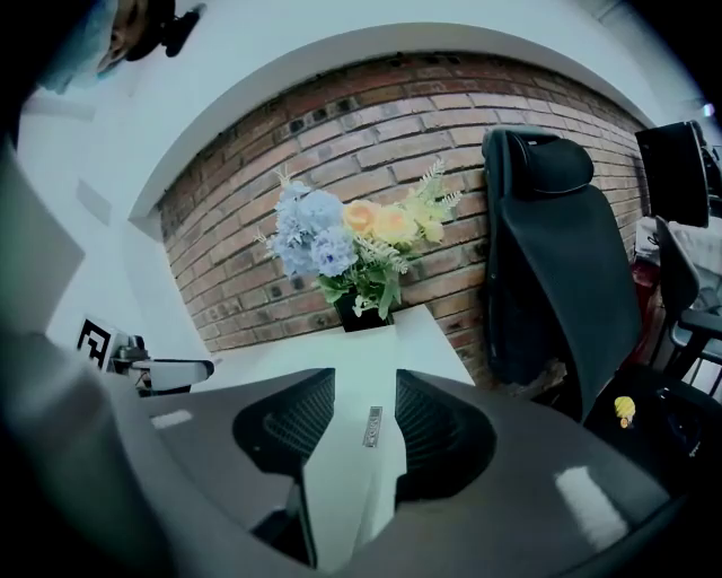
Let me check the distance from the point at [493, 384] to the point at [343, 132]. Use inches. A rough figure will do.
36
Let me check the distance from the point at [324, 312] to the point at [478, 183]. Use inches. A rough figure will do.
21
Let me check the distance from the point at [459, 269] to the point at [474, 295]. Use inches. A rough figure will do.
3
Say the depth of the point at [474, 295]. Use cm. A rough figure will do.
41
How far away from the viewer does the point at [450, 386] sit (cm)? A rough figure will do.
7
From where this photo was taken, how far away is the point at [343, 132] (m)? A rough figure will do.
0.34
